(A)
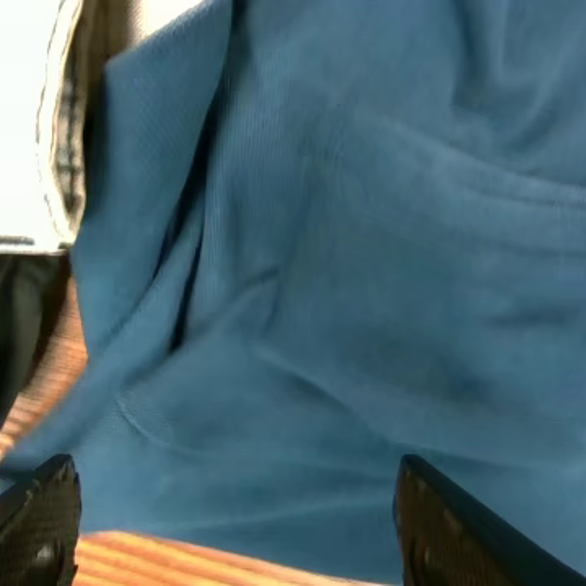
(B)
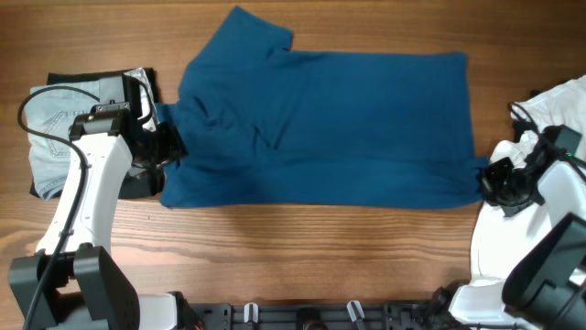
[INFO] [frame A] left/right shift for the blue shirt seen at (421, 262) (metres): 0.07 right
